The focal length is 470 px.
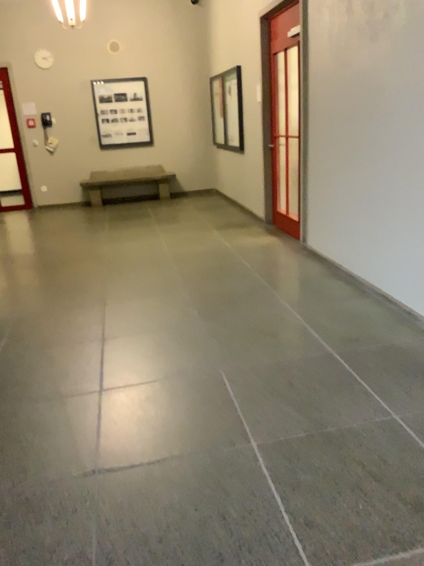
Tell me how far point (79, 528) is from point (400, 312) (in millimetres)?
2453

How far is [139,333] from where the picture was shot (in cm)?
328

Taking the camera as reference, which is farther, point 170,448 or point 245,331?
point 245,331

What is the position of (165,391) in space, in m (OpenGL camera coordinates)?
(-0.25, -0.62, -2.58)

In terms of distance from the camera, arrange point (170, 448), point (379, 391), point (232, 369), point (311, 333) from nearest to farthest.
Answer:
point (170, 448), point (379, 391), point (232, 369), point (311, 333)

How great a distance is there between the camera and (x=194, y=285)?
163 inches

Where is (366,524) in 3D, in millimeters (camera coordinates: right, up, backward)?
(548, -869, -1671)

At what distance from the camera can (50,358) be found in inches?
120

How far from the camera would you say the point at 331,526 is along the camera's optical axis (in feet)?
5.49

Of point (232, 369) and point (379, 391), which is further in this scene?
point (232, 369)

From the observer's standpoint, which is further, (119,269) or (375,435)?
(119,269)

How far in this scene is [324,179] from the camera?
4320 mm

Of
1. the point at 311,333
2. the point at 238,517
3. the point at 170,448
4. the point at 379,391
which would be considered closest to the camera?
the point at 238,517

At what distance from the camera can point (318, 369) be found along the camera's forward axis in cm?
269

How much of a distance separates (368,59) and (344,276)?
169 cm

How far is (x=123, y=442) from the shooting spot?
7.21 feet

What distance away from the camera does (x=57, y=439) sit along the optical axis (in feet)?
7.39

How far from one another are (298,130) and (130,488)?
3.83 m

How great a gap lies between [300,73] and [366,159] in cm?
152

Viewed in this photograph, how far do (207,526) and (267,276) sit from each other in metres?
2.74

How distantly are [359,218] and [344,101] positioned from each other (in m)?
0.93

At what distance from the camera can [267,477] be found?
6.27ft

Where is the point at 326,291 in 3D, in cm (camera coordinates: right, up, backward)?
(93, -12, -380)
